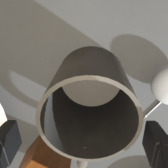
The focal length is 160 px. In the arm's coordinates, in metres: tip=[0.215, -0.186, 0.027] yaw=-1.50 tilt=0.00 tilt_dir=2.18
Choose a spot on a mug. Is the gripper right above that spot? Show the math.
Mug: at (89, 108)
Spot straight below the gripper: (85, 98)
Offset right in the picture ≈ 0.005 m
Offset up in the picture ≈ -0.010 m
Picture right, in the arm's axes = (cos(yaw), sin(yaw)) = (cos(-1.50), sin(-1.50)) = (0.071, -0.997)
Picture up, in the arm's axes = (-sin(yaw), cos(yaw)) = (0.997, 0.071)
Move = offset right × picture right + offset up × picture up = 0.005 × (0.071, -0.997) + (-0.010) × (0.997, 0.071) = (-0.010, -0.006) m
Target = tip + move = (0.215, -0.186) + (-0.010, -0.006) = (0.205, -0.192) m
Distance to move = √((-0.010)² + (-0.006)²) = 0.012 m
Lined up (within 0.02 m)? 0.012 < 0.02, so yes
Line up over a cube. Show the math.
Cube: at (43, 156)
Spot straight below the gripper: (85, 98)
Offset right in the picture ≈ -0.046 m
Offset up in the picture ≈ -0.056 m
Picture right, in the arm's axes = (cos(yaw), sin(yaw)) = (cos(-1.50), sin(-1.50)) = (0.071, -0.997)
Picture up, in the arm's axes = (-sin(yaw), cos(yaw)) = (0.997, 0.071)
Move = offset right × picture right + offset up × picture up = -0.046 × (0.071, -0.997) + (-0.056) × (0.997, 0.071) = (-0.059, 0.042) m
Target = tip + move = (0.215, -0.186) + (-0.059, 0.042) = (0.156, -0.144) m
Distance to move = √((-0.059)² + 0.042²) = 0.072 m
Lined up before moving (within 0.02 m)? 0.072 ≥ 0.02, so no
